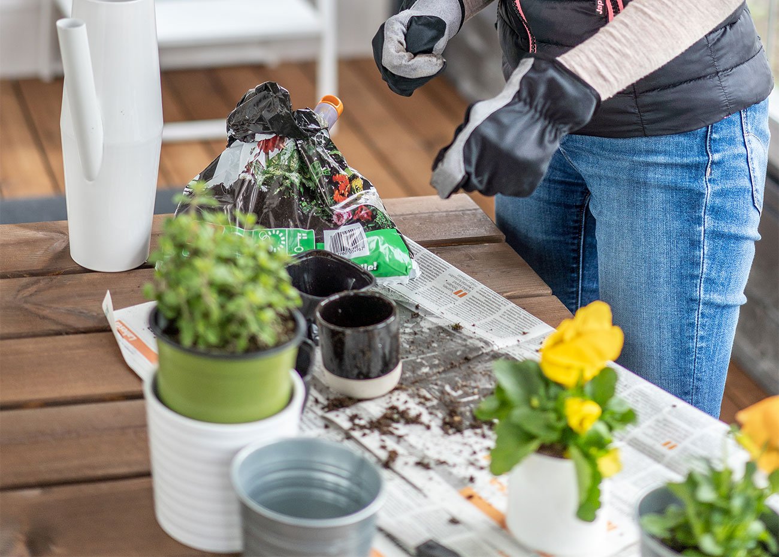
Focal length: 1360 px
From where the picture was taken, the gardening glove at (515, 131) is about 1.51m away.
The estimated depth of the blue jeans at (654, 241) from the camera is 1.73m.
Going straight from the potting soil bag at (302, 187) to the gardening glove at (515, 131) covers 0.33m.
Between the blue jeans at (654, 241) and the green metal pot at (225, 379), the distance is 0.70m.
